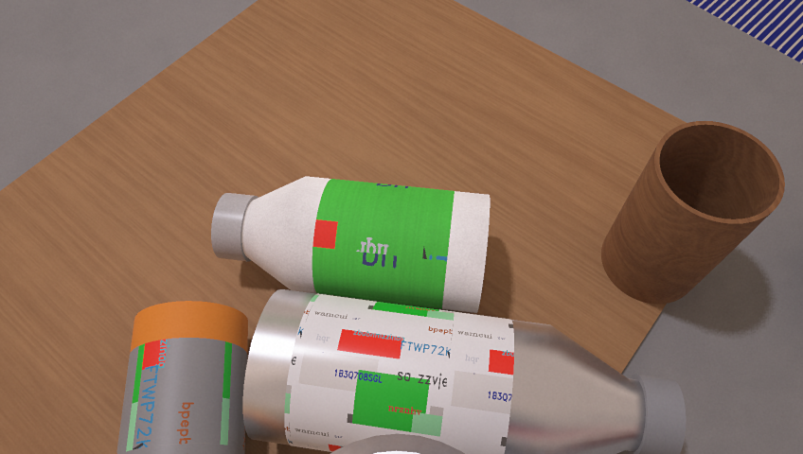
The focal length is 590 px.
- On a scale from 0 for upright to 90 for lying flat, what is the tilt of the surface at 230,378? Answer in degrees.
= 28
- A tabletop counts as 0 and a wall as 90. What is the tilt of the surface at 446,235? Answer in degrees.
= 15
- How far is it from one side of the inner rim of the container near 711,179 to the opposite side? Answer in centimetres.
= 4
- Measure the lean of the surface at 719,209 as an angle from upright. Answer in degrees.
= 0
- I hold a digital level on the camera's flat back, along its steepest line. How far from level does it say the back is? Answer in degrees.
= 30
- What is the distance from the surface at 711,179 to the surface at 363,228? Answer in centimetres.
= 15
